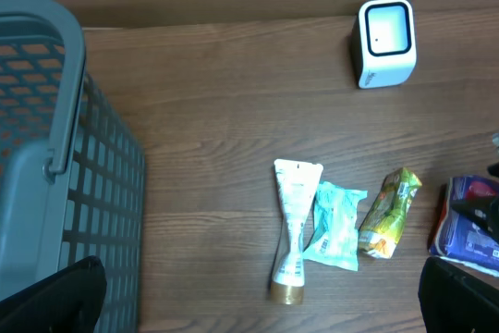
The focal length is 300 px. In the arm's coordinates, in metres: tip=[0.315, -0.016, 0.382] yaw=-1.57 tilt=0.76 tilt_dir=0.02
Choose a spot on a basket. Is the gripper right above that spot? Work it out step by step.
Basket: pixel (54, 158)
Where the gripper would land: (260, 262)
Gap right in the image ~ -0.157 m
Gap up in the image ~ 0.077 m
Image right, in the arm's axes = (cos(yaw), sin(yaw)) = (cos(-1.57), sin(-1.57)) = (0.001, -1.000)
Image up, in the arm's axes = (-sin(yaw), cos(yaw)) = (1.000, 0.001)
Move = gap right * image right + gap up * image up = -0.157 * (0.001, -1.000) + 0.077 * (1.000, 0.001) = (0.077, 0.157) m
Goal = tip + move = (0.315, -0.016) + (0.077, 0.157) = (0.392, 0.141) m
Length of the move = sqrt(0.077**2 + 0.157**2) = 0.175 m
Lined up (within 0.02 m)? 0.175 >= 0.02, so no
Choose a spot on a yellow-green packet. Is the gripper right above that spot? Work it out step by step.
Yellow-green packet: pixel (383, 223)
Where the gripper would land: (260, 262)
Gap right in the image ~ 0.175 m
Gap up in the image ~ 0.055 m
Image right, in the arm's axes = (cos(yaw), sin(yaw)) = (cos(-1.57), sin(-1.57)) = (0.001, -1.000)
Image up, in the arm's axes = (-sin(yaw), cos(yaw)) = (1.000, 0.001)
Move = gap right * image right + gap up * image up = 0.175 * (0.001, -1.000) + 0.055 * (1.000, 0.001) = (0.055, -0.175) m
Goal = tip + move = (0.315, -0.016) + (0.055, -0.175) = (0.370, -0.191) m
Length of the move = sqrt(0.055**2 + (-0.175)**2) = 0.183 m
Lined up (within 0.02 m)? 0.183 >= 0.02, so no
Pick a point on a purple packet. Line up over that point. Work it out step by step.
Purple packet: pixel (462, 244)
Where the gripper would land: (260, 262)
Gap right in the image ~ 0.281 m
Gap up in the image ~ 0.026 m
Image right, in the arm's axes = (cos(yaw), sin(yaw)) = (cos(-1.57), sin(-1.57)) = (0.001, -1.000)
Image up, in the arm's axes = (-sin(yaw), cos(yaw)) = (1.000, 0.001)
Move = gap right * image right + gap up * image up = 0.281 * (0.001, -1.000) + 0.026 * (1.000, 0.001) = (0.026, -0.281) m
Goal = tip + move = (0.315, -0.016) + (0.026, -0.281) = (0.341, -0.297) m
Length of the move = sqrt(0.026**2 + (-0.281)**2) = 0.282 m
Lined up before the move (within 0.02 m)? 0.282 >= 0.02, so no
